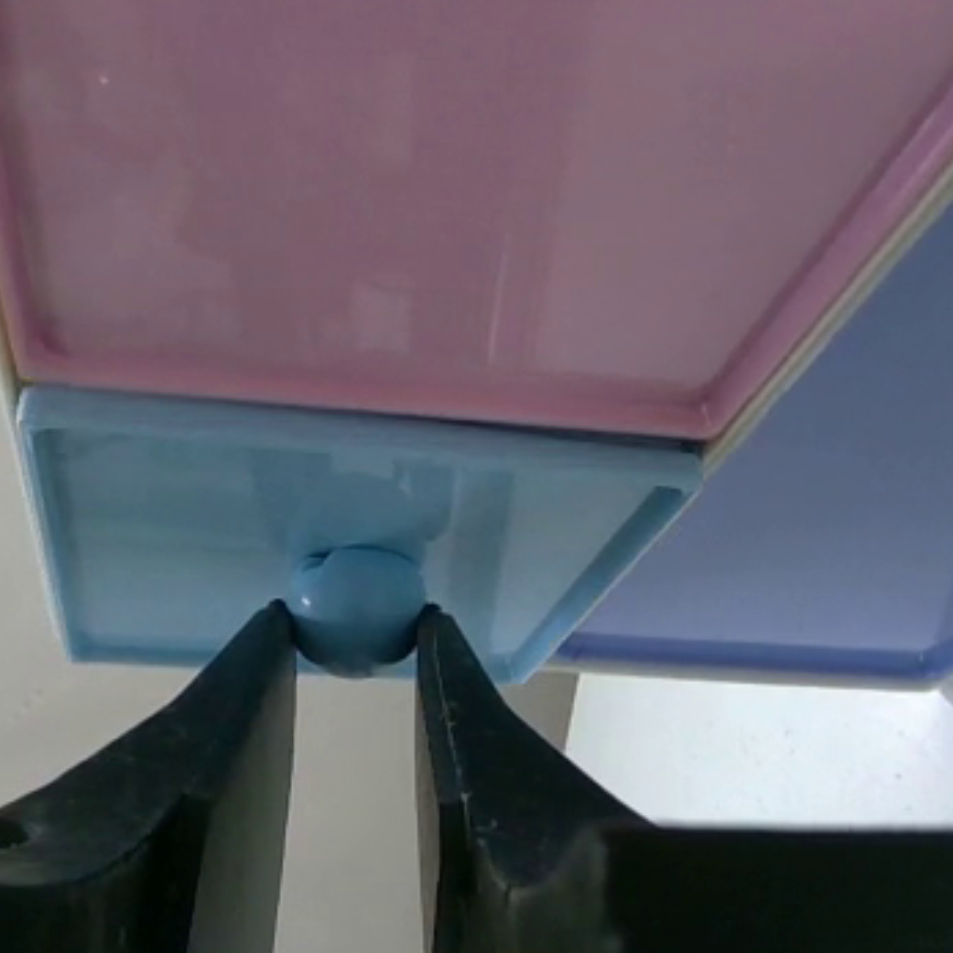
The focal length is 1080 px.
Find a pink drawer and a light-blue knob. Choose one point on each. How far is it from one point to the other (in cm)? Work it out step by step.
Pink drawer: pixel (479, 135), depth: about 8.3 cm
Light-blue knob: pixel (358, 597), depth: about 13.4 cm
Offset in the image plane: about 4.2 cm
Depth offset = 13.4 - 8.3 = 5.1 cm
Straight-line distance = sqrt(offset in the image plane^2 + depth offset^2) = sqrt(4.2^2 + 5.1^2) = 6.6 cm
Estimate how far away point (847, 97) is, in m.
0.080
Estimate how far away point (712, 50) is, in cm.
7.6
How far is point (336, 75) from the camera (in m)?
0.078
